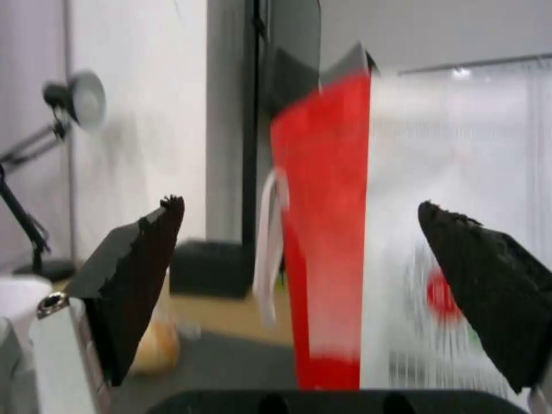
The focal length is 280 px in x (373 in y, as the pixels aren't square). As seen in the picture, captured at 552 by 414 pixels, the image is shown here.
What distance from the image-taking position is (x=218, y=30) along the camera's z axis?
0.874 m

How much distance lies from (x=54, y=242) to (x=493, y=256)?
4.173 feet

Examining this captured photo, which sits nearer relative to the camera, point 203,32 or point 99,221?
point 203,32

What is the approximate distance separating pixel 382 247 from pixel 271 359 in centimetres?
39.6

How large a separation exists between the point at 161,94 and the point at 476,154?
0.904 metres

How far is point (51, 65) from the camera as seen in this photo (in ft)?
3.184

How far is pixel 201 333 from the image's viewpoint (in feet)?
1.854

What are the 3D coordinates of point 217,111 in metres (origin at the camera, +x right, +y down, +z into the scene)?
(-0.190, -0.231, 0.894)

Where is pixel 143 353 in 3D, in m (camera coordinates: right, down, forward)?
(-0.197, 0.160, 0.415)

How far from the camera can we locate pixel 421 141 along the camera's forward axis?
0.144 metres

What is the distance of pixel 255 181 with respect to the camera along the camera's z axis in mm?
919

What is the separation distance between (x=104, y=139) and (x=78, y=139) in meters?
0.126

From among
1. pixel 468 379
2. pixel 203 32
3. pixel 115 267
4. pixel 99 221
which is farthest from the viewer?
pixel 99 221

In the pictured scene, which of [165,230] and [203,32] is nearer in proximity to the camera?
[165,230]

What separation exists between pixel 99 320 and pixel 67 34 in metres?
1.222

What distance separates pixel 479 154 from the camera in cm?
13.8

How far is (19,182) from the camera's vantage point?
0.990 meters

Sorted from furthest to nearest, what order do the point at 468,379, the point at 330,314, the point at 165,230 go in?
the point at 330,314, the point at 468,379, the point at 165,230

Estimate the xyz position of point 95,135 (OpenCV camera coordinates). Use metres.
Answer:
(-0.632, -0.190, 0.978)

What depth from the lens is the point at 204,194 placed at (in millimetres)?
855

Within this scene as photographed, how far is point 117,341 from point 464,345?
152mm

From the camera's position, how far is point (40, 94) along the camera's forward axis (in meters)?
0.992

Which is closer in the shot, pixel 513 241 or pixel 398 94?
pixel 513 241
